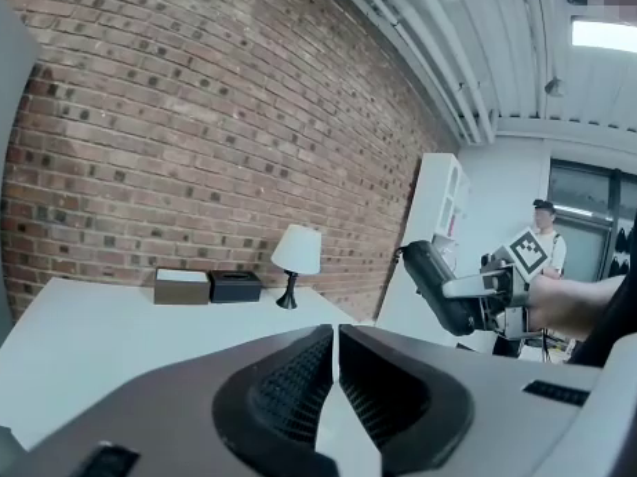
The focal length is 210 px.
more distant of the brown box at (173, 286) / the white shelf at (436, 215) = white shelf
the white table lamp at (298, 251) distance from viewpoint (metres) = 0.84
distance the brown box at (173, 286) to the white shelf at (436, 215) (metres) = 1.70
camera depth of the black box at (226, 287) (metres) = 0.75
